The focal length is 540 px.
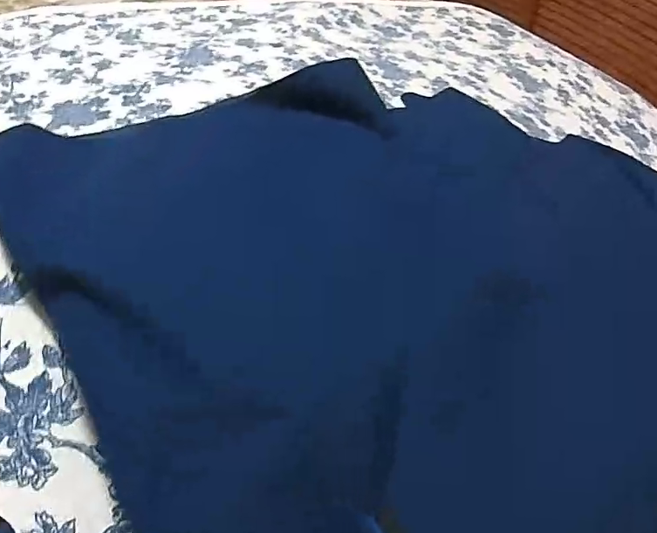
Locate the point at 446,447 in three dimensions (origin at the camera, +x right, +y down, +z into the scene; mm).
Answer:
(37, 51, 153)

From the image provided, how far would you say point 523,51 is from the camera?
77.9cm

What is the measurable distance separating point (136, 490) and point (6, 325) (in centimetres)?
9.6

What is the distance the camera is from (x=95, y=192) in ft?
0.758

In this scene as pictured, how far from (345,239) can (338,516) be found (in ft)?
0.423

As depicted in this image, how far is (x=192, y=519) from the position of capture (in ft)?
0.373

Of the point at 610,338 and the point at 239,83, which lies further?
the point at 239,83

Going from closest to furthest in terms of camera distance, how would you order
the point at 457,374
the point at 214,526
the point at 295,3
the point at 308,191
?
the point at 214,526
the point at 457,374
the point at 308,191
the point at 295,3

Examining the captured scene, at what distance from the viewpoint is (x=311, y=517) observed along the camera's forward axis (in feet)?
0.394

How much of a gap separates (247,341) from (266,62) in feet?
1.353

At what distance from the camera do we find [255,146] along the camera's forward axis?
281 mm

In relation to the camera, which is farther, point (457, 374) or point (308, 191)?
point (308, 191)

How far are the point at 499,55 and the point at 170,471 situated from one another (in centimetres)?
78.7

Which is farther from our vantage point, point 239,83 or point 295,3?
point 295,3

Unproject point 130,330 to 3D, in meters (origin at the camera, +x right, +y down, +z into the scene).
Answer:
(-0.064, 0.020, 0.166)

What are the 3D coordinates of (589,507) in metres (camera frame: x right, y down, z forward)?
(0.087, 0.067, 0.144)

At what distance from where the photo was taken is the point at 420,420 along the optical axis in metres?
0.159

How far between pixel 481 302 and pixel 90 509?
16.3cm

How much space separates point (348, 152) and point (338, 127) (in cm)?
3.2

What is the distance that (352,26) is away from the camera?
713 mm

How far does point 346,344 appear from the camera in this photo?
0.177 m

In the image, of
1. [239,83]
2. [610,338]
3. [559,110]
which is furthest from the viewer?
[559,110]

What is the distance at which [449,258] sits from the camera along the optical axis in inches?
9.27
